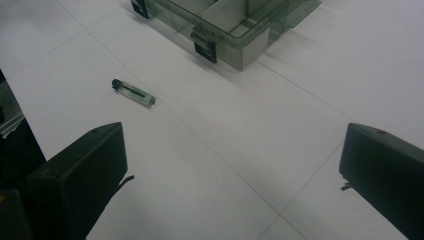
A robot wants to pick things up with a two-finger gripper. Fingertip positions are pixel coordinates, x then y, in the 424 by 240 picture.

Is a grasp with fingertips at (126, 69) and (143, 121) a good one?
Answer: No

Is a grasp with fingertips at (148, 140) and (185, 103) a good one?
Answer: No

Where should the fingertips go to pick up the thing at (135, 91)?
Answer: [[123, 106], [144, 82]]

